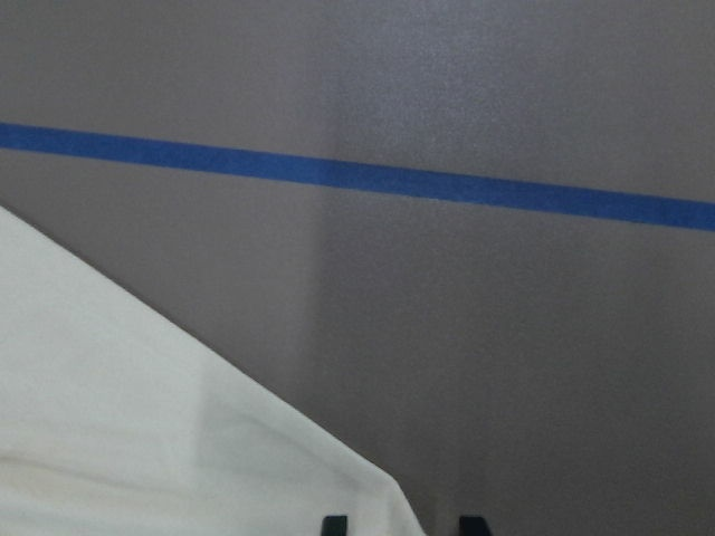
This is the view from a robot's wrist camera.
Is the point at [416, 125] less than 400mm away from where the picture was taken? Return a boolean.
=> true
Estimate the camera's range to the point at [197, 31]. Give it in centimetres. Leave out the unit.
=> 20.0
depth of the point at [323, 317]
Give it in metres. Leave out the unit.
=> 0.176
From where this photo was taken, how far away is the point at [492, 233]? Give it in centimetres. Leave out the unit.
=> 17.9
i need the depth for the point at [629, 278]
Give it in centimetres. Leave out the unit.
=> 17.4
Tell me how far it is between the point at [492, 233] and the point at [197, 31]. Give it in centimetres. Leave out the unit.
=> 13.6
